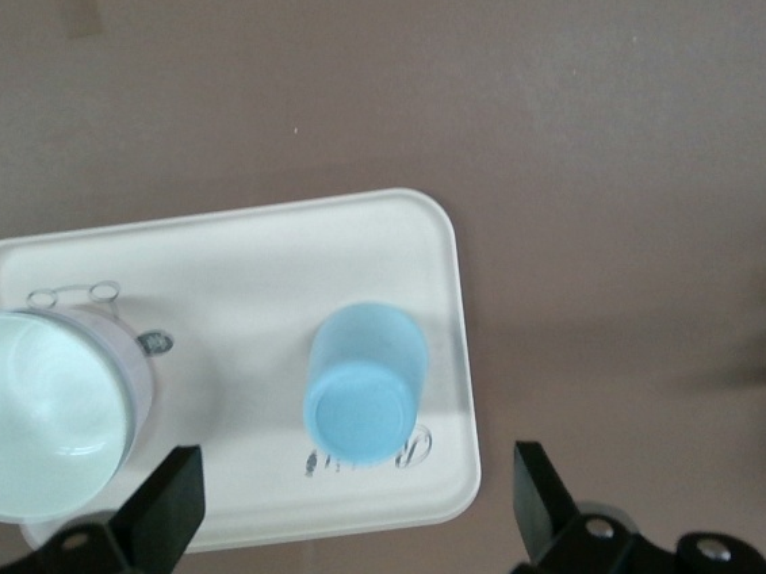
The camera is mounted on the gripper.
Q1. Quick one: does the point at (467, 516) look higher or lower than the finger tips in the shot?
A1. In the shot, the point at (467, 516) appears lower than the finger tips.

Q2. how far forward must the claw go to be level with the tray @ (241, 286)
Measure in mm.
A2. 169 mm along the approach axis.

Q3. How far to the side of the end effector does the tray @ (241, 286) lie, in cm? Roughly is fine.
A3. Just about 9 cm to the left.

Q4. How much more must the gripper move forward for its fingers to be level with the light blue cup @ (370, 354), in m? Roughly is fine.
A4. Estimated 0.10 m.

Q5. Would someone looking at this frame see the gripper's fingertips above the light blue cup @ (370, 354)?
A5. No.

